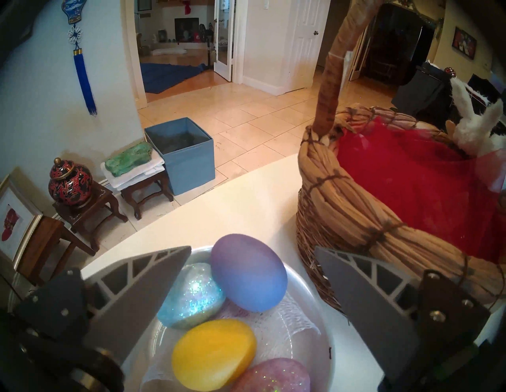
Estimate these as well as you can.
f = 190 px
Which one is farther, camera-wise: the open blue fabric box or the matte purple-blue egg at (247,272)? Format: JSON
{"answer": "open blue fabric box"}

Which is nearer to the camera, would you say: the blue glitter egg at (189,298) or the pink glitter egg at (273,374)? Format: JSON
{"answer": "pink glitter egg"}

Do you know how wide the matte purple-blue egg at (247,272) is (inches)? Format: JSON
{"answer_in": 2.0}

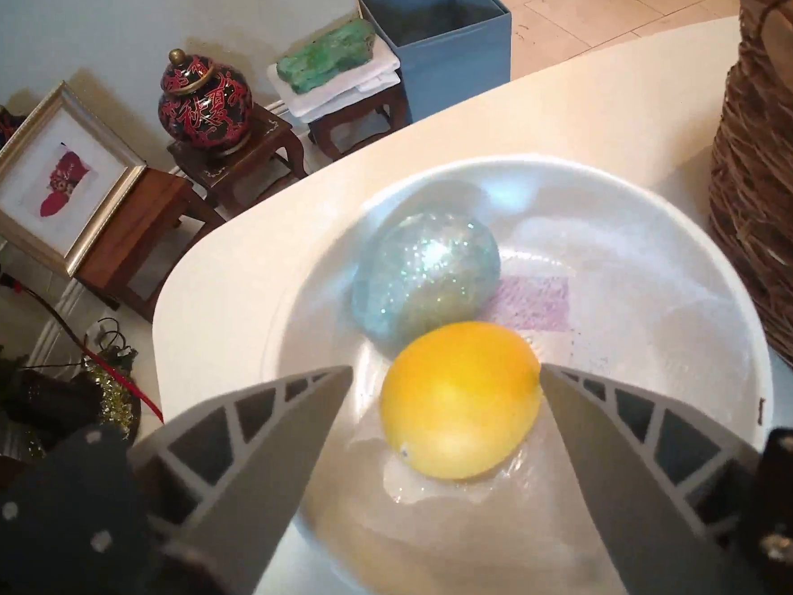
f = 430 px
Which is nearer to the camera, would you say: the glittery teal egg at (426,281) or the smooth yellow-orange plastic egg at (460,399)? Format: JSON
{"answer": "smooth yellow-orange plastic egg"}

Do you know how wide the smooth yellow-orange plastic egg at (460,399) is (inches)? Format: JSON
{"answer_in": 1.8}

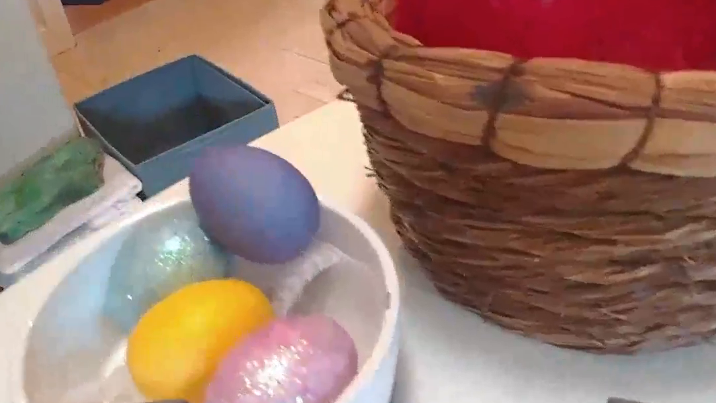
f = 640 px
Which is nearer to the camera, would you say: the purple egg at (253,205) or the pink glitter egg at (280,383)? Format: JSON
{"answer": "pink glitter egg"}

Do you know how wide the purple egg at (253,205) is (inches)? Format: JSON
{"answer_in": 2.0}

